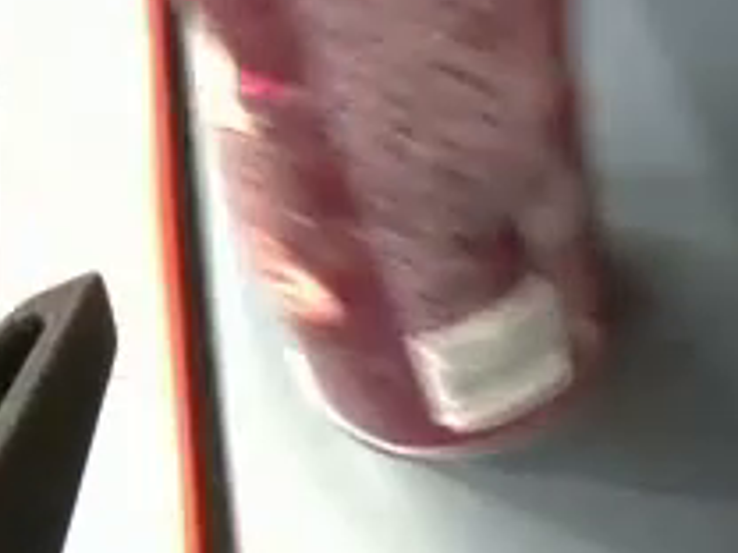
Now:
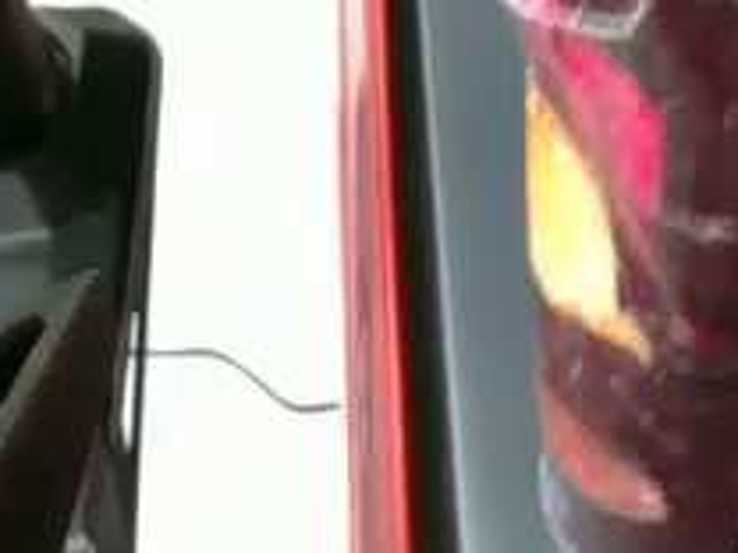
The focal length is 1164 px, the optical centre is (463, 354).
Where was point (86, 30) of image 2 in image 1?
out of view
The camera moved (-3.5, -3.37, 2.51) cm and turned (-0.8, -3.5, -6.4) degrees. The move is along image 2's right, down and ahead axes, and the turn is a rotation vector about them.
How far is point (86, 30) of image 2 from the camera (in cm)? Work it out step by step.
In image 1: out of view, so can't triangulate
Estimated depth ≈ 52.2 cm
